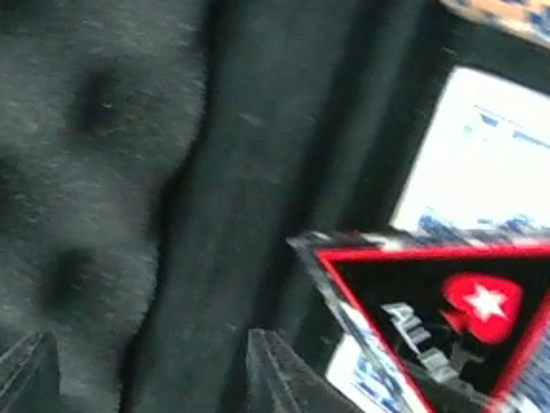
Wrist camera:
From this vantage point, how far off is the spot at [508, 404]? ~172 millimetres
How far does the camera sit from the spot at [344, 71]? ~170 millimetres
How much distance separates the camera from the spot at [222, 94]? ~181 millimetres
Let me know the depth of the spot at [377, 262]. ~172 millimetres
